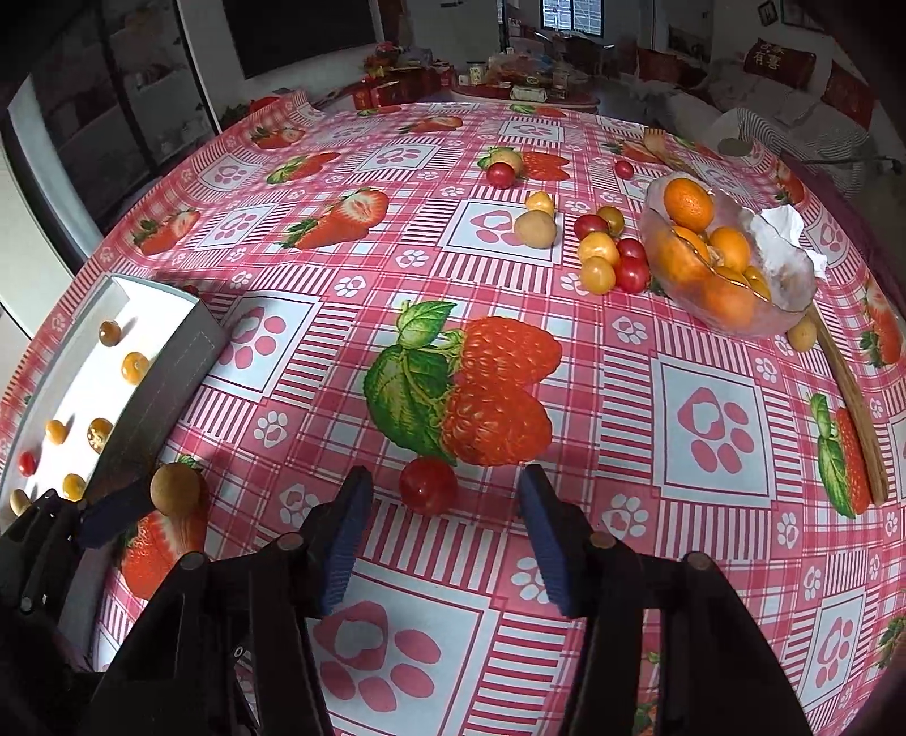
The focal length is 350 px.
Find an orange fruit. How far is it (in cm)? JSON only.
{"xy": [687, 202], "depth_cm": 14.9}
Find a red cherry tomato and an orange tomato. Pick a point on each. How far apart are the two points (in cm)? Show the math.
Red cherry tomato: pixel (426, 481), depth ≈ 11.3 cm
Orange tomato: pixel (595, 244), depth ≈ 16.9 cm
Offset in the image plane ≈ 14.3 cm
Depth offset = 16.9 - 11.3 = 5.6 cm
Straight-line distance = sqrt(offset in the image plane^2 + depth offset^2) = sqrt(14.3^2 + 5.6^2) = 15.4 cm
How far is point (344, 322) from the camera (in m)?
0.179
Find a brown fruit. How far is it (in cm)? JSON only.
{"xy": [536, 228], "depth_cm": 18.2}
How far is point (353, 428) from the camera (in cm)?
14.5
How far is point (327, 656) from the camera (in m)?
0.096
